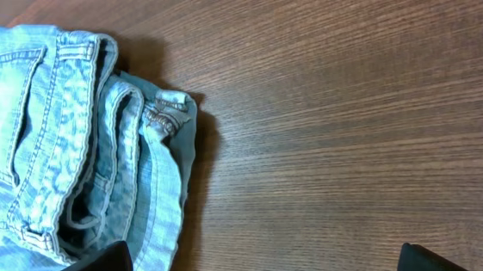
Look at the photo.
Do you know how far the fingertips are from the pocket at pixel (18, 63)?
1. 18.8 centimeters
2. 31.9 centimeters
2. 31.9 centimeters
